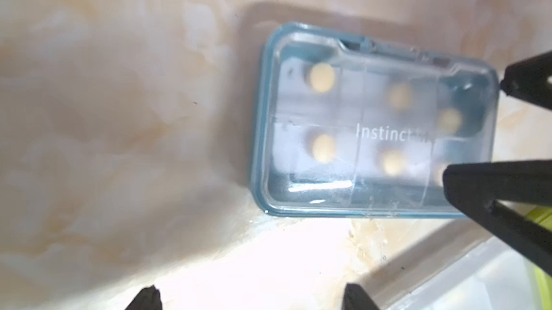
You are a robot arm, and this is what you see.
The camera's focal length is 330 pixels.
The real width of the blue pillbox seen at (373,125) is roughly 6.9 cm.
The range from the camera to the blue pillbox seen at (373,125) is 14.3 cm.
